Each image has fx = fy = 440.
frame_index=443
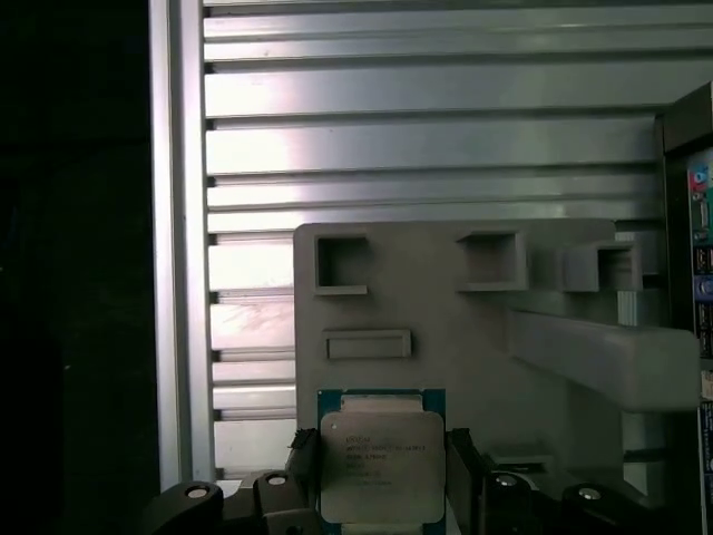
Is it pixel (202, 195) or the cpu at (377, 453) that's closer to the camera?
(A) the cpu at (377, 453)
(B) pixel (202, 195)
(A)
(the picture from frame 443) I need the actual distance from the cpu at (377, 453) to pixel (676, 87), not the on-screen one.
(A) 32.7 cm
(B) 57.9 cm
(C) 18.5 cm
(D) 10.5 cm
(A)
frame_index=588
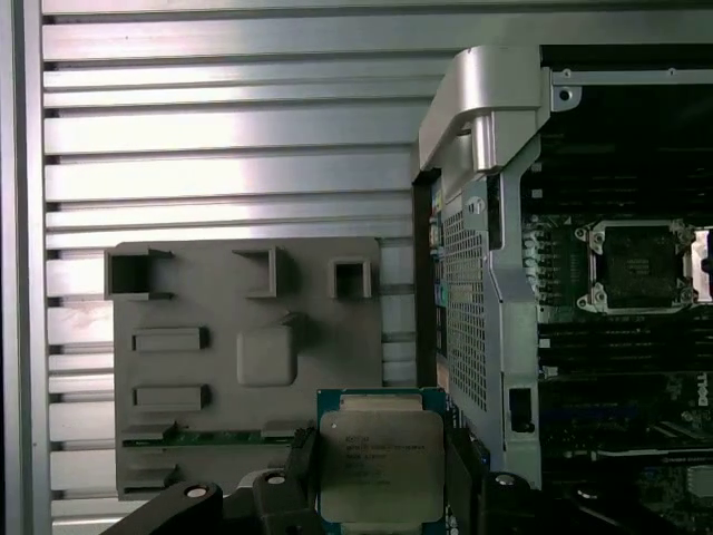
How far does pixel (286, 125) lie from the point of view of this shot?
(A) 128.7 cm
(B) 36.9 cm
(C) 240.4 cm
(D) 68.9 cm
(B)
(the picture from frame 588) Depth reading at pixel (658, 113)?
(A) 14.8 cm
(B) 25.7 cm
(B)
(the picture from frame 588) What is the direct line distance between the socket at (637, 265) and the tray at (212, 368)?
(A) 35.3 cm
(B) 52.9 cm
(A)
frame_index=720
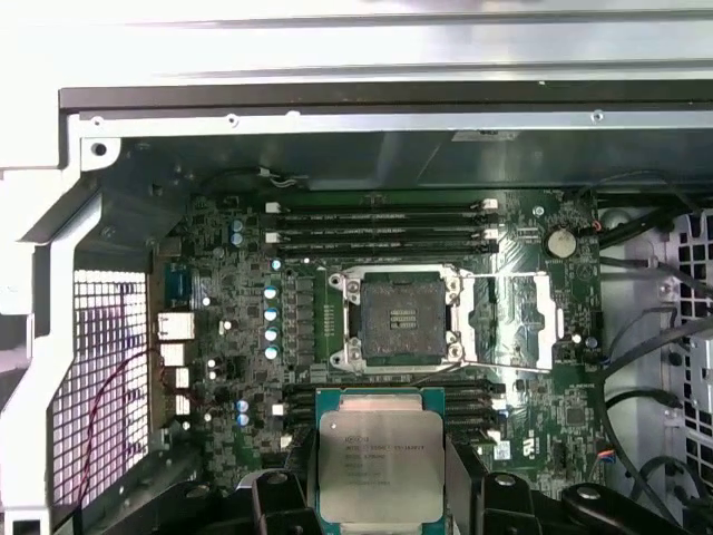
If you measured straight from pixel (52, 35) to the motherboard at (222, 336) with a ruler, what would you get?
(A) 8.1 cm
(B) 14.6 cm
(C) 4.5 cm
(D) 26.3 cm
(D)
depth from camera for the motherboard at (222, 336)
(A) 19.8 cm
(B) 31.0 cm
(B)
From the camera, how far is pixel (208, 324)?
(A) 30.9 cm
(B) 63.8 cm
(A)
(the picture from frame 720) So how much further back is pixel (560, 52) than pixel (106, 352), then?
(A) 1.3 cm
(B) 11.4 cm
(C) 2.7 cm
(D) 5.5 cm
(B)
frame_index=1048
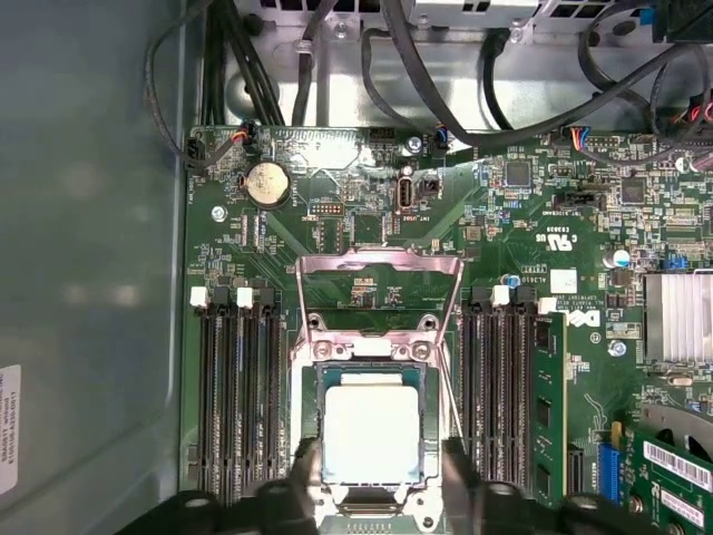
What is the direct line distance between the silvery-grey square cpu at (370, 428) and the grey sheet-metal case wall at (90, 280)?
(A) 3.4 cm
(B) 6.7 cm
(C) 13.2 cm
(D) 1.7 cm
(C)
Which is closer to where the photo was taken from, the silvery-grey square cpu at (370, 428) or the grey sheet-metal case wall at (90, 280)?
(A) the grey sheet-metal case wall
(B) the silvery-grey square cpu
(A)
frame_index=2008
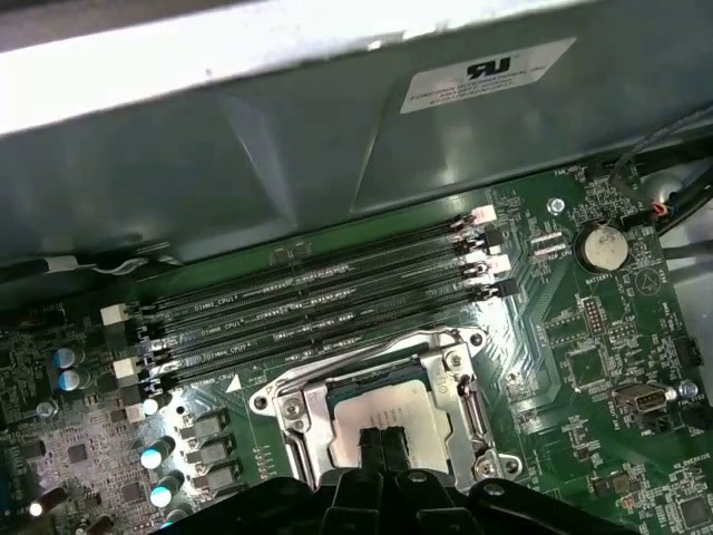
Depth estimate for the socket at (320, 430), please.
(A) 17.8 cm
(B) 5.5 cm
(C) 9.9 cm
(A)
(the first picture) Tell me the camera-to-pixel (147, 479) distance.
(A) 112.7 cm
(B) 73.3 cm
(A)
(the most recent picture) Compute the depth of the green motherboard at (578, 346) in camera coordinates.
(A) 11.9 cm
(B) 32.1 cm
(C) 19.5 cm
(C)
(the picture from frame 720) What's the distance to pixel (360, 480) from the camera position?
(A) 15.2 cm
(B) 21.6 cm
(A)
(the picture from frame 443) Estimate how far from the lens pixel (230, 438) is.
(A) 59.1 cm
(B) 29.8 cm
(B)
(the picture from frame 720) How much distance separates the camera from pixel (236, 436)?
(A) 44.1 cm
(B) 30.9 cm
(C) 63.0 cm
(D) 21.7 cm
(B)
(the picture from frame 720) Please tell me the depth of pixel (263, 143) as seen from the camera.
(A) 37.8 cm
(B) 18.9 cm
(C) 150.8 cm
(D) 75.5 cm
(B)
